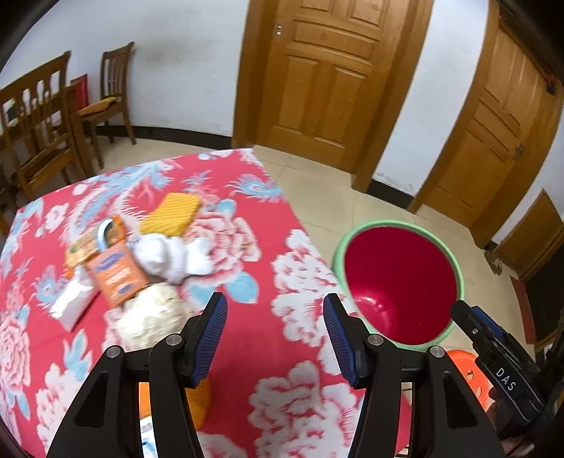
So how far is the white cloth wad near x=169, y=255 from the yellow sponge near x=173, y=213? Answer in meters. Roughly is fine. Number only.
0.09
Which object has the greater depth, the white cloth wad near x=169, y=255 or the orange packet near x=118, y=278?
white cloth wad
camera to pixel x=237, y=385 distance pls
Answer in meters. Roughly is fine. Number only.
0.16
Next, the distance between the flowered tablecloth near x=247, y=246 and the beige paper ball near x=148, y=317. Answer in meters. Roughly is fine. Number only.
0.15
